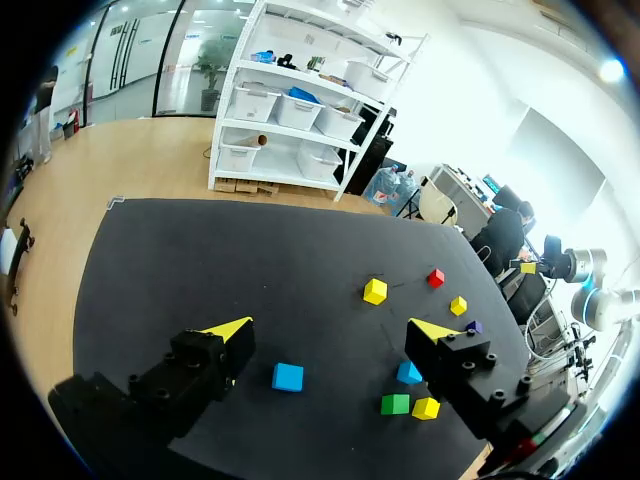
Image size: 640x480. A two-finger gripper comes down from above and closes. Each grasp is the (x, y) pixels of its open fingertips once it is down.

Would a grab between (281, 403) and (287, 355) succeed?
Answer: Yes

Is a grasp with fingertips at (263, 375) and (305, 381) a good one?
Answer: Yes

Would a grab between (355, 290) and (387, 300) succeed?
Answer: Yes

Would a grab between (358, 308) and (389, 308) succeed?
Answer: No

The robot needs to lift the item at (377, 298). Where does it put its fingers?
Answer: [[353, 295], [389, 293]]

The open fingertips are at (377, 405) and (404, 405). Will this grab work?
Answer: Yes

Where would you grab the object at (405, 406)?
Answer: [[374, 424], [405, 388]]

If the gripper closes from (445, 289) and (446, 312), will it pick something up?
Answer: No

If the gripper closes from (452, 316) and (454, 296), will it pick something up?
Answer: Yes

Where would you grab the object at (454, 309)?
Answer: [[455, 296], [458, 321]]

